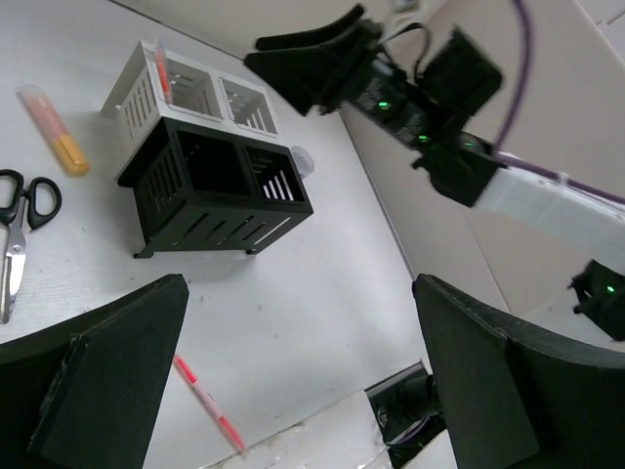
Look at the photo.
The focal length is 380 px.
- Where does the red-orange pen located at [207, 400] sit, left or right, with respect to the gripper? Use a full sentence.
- With respect to the fingers, the red-orange pen located at [207, 400] is located on the left.
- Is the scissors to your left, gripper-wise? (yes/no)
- Yes
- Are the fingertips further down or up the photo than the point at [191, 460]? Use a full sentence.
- The fingertips are further up in the photo.
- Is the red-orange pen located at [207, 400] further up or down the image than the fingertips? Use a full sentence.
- In the image, the red-orange pen located at [207, 400] appears further down.
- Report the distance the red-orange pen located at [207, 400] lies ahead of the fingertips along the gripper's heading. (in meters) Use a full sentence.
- Counting only the direction the gripper points, the red-orange pen located at [207, 400] is ahead of the jaw tips by 0.046 m.
